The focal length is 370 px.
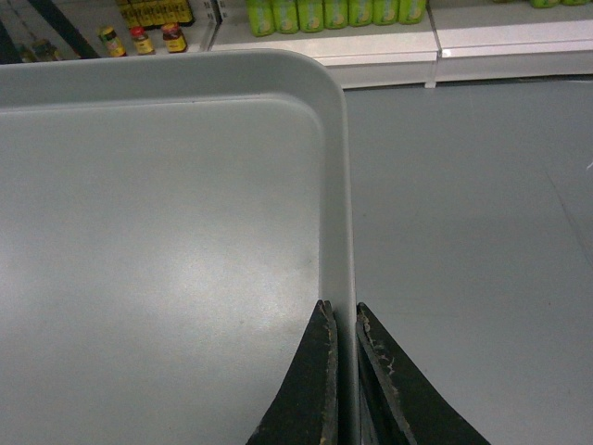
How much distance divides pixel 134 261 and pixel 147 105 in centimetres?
6.6

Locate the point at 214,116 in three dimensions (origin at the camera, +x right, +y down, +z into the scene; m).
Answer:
(-0.034, -0.043, 0.141)

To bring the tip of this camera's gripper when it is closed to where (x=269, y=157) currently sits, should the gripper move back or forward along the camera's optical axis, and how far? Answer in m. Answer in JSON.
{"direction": "forward", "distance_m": 0.030}

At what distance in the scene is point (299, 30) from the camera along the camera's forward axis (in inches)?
57.12

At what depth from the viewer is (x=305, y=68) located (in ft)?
0.428

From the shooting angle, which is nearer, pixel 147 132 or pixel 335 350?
pixel 335 350

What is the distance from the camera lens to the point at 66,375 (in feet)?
0.338

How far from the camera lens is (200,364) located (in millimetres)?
102

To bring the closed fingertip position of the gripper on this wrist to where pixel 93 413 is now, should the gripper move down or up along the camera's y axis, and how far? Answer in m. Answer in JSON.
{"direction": "down", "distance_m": 0.026}

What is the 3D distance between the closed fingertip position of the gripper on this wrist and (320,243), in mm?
23

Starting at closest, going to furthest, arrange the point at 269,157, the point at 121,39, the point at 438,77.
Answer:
the point at 269,157
the point at 438,77
the point at 121,39

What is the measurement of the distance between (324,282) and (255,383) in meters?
0.033

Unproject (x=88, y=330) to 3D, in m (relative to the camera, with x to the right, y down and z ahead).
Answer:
(-0.063, 0.030, 0.108)

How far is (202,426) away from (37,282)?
71mm

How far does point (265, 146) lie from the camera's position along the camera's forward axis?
0.438ft

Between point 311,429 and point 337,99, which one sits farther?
point 337,99

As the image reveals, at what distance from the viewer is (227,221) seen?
122 mm

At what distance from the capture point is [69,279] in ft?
0.381

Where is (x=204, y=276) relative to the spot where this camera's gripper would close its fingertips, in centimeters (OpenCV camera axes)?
(-3.9, -0.8, 1.2)

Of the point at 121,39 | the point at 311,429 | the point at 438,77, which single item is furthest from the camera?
the point at 121,39

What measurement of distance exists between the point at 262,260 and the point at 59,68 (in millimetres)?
107

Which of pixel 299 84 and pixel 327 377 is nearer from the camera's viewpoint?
pixel 327 377

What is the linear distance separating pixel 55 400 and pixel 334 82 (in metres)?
0.125

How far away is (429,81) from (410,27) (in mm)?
215

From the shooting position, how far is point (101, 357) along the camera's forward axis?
0.343 feet

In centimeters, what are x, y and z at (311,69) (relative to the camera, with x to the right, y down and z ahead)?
(0.3, -5.6, 12.9)

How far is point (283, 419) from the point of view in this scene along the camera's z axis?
65 millimetres
